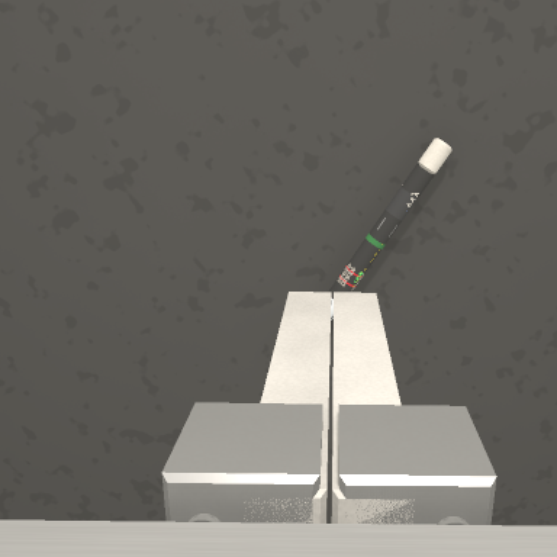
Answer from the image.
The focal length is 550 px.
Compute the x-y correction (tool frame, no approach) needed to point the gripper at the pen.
2.2 cm right, 2.5 cm up.
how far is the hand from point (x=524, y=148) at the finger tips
10.6 cm.
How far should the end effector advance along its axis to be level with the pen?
4.8 cm.
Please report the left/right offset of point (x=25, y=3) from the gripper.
10.6 cm left.
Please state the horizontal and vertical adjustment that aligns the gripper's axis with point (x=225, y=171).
4.1 cm left, 4.2 cm up.
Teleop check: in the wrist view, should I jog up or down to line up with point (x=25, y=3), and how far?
10.0 cm up.
